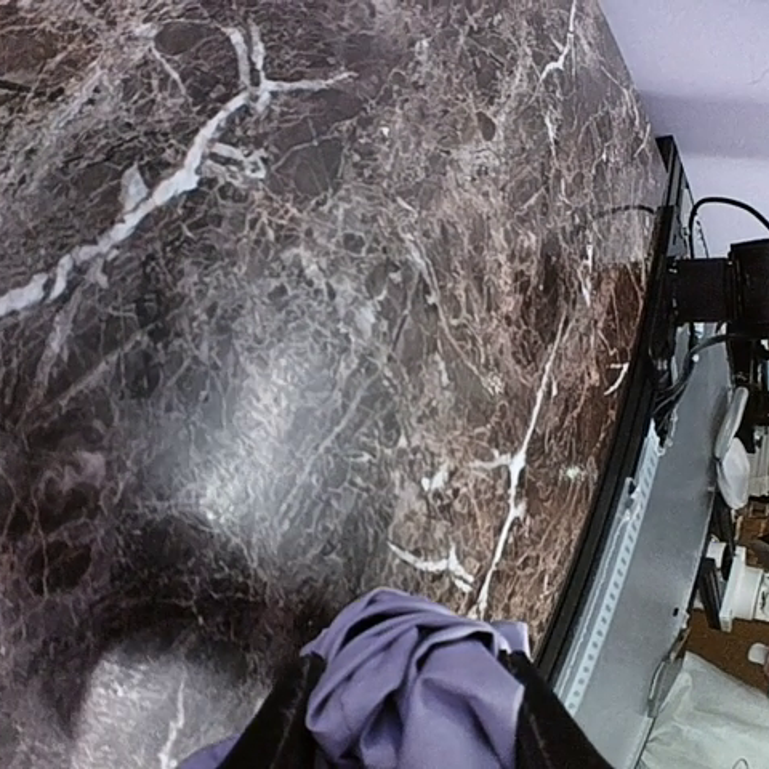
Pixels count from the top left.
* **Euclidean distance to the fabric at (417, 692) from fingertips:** 0.02 m.
